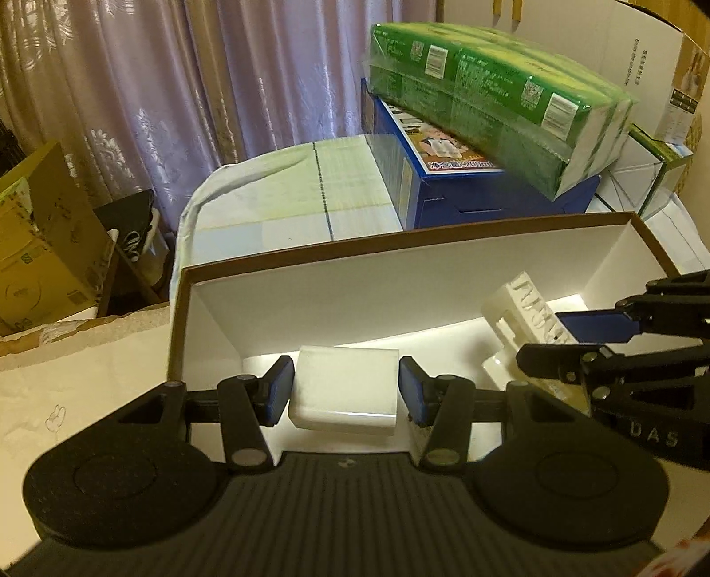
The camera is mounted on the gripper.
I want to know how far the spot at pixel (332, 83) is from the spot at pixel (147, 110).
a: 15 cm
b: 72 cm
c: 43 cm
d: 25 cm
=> b: 72 cm
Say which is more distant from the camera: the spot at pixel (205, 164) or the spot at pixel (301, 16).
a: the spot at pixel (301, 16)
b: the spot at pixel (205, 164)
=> b: the spot at pixel (205, 164)
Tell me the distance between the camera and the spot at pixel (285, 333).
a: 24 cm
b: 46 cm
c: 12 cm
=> a: 24 cm
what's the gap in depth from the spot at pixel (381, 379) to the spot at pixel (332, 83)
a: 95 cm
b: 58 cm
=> a: 95 cm
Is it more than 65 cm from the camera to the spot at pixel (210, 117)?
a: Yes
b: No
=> a: Yes
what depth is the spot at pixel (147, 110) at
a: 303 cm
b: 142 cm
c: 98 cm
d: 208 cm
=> c: 98 cm
